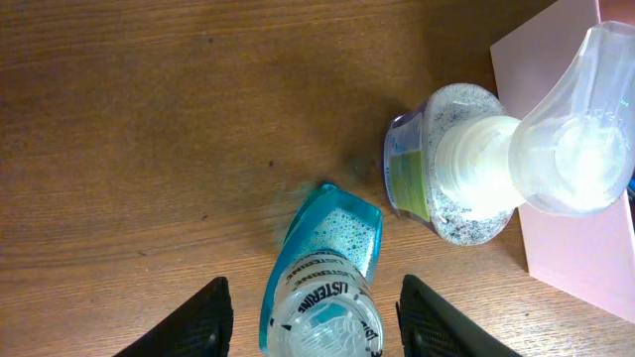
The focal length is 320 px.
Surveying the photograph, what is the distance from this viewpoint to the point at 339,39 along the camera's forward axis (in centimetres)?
25.8

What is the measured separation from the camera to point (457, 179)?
0.440ft

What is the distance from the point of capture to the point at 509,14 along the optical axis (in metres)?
0.261

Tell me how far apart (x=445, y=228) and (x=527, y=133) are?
0.077 metres

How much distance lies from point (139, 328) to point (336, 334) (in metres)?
0.241

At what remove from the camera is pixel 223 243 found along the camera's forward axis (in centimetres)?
25.7

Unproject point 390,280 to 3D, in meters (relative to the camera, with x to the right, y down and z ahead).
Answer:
(0.058, 0.082, 0.260)

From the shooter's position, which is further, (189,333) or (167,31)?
(167,31)

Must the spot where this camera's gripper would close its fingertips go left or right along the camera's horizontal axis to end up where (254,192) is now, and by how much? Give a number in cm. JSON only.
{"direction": "left", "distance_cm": 5.0}

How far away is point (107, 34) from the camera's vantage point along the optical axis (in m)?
0.254

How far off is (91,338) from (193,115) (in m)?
0.196

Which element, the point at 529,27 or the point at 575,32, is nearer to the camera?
the point at 575,32

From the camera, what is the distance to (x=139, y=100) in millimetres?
255

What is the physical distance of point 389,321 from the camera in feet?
0.855

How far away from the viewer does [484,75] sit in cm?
26.1

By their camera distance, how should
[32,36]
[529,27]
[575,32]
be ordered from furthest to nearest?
[32,36] > [529,27] > [575,32]

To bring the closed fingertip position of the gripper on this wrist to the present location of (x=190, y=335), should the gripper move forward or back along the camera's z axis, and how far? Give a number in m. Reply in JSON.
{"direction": "back", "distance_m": 0.029}

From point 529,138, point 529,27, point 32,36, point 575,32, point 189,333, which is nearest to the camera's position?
point 189,333

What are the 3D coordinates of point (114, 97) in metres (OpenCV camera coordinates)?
(-0.163, -0.065, 0.255)

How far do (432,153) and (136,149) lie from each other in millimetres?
224

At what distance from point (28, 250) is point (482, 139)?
0.330m

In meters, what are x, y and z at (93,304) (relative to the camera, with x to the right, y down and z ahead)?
(-0.180, 0.101, 0.255)

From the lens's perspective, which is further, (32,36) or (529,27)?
(32,36)

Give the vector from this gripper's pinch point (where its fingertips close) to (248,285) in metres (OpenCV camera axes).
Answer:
(-0.055, 0.051, 0.162)

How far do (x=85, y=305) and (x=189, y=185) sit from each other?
0.127 metres

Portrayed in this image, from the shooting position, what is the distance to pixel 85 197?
0.835 ft

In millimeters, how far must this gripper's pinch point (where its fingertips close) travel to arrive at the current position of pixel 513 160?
73
